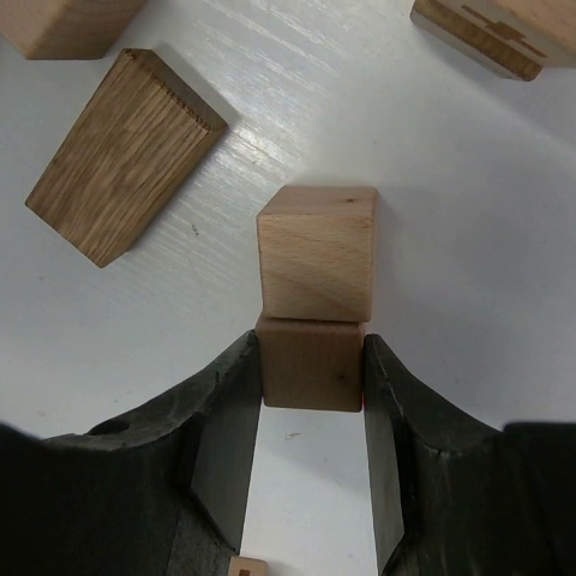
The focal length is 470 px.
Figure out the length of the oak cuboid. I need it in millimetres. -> Physically, the oak cuboid is about 64 millimeters in length.
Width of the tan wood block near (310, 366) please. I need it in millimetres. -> Measured across, the tan wood block near (310, 366) comes to 28 millimeters.
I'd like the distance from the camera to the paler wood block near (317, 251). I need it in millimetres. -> The paler wood block near (317, 251) lies at roughly 117 millimeters from the camera.
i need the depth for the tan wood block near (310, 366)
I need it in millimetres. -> The distance from the camera to the tan wood block near (310, 366) is 131 millimeters.
